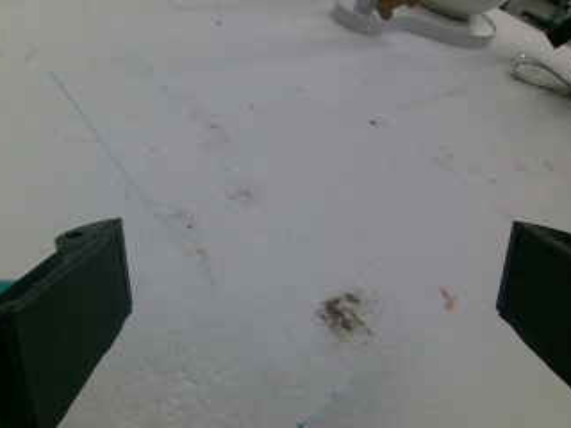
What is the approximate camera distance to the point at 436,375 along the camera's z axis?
156mm

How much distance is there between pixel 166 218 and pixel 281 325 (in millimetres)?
69

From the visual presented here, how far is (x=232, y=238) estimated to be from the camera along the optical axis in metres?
0.174

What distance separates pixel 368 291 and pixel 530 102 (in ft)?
1.067

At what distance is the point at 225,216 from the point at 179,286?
43 millimetres

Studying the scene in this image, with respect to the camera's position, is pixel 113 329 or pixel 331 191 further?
pixel 331 191

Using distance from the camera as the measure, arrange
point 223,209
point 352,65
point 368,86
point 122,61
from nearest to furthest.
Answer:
point 223,209 → point 122,61 → point 368,86 → point 352,65

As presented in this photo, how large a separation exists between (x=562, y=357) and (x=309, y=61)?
0.283 metres

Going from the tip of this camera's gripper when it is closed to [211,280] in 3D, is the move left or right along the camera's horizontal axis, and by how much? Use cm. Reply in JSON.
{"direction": "left", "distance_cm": 3.7}

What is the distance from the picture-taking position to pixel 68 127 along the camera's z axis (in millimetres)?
193

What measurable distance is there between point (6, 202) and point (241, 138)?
0.119 meters

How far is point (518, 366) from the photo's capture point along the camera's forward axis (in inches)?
6.69

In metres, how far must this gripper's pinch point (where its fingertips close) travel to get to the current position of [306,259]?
0.065

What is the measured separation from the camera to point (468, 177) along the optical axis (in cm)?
26.1

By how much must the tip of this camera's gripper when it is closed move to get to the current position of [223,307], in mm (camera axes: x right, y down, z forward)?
(-31, 29, 37)

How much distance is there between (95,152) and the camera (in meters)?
0.186

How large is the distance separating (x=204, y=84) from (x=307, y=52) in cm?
11.6

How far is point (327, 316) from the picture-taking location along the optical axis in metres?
0.161

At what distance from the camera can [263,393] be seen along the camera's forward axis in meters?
0.133

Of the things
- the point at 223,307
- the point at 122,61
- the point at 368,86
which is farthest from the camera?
the point at 368,86

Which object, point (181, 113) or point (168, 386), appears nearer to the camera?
point (168, 386)

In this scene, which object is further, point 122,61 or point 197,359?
point 122,61

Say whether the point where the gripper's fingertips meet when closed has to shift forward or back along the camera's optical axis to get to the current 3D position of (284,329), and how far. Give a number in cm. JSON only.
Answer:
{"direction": "forward", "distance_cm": 3.8}

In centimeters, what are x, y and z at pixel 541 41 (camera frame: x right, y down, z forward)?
(36.6, -24.7, 56.1)

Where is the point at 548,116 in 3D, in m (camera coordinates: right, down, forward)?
(0.250, -0.093, 0.373)

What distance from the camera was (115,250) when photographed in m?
0.082

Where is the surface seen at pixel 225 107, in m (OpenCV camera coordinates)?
(-0.037, -0.066, 0.240)
